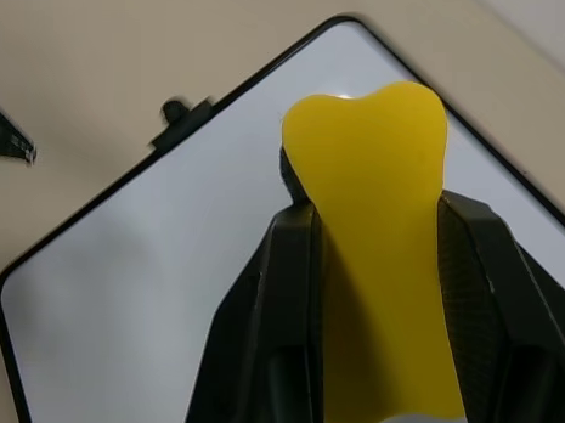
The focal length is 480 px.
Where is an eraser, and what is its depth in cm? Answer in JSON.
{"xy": [372, 230], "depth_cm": 9.6}
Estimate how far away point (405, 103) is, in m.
0.099
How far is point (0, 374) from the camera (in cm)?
19.4
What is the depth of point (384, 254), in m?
0.095
